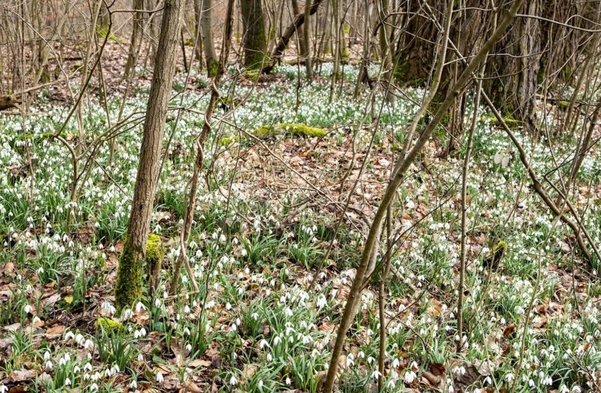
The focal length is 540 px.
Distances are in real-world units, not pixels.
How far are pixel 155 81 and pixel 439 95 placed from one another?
5.24 m

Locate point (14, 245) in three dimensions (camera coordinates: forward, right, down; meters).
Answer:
(4.92, -2.58, 0.44)

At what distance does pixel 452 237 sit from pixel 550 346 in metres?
1.97

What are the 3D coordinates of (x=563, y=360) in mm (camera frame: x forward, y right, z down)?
(4106, 2011, 1255)

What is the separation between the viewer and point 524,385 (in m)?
3.64

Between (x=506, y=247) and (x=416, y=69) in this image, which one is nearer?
(x=506, y=247)

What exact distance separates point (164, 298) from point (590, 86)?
43.7 feet

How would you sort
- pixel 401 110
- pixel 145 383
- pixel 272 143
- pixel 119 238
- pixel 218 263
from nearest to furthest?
pixel 145 383 < pixel 218 263 < pixel 119 238 < pixel 272 143 < pixel 401 110

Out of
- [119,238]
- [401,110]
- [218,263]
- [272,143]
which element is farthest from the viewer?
[401,110]

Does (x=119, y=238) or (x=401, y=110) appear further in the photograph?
(x=401, y=110)

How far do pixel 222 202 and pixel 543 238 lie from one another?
3.68 meters

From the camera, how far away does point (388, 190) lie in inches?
100

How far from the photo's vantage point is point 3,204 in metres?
5.30

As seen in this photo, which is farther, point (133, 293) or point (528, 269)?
point (528, 269)

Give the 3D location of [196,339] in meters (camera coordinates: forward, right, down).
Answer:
(3.71, -0.71, 0.98)

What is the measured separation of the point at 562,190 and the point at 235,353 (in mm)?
2904

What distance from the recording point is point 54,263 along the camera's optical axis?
448cm

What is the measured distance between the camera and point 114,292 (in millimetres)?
4094

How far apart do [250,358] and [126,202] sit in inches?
94.0

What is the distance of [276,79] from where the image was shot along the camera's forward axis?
13141mm

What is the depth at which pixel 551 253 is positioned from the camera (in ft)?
19.2

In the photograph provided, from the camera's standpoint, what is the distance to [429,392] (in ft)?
11.7

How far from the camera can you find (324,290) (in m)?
4.51
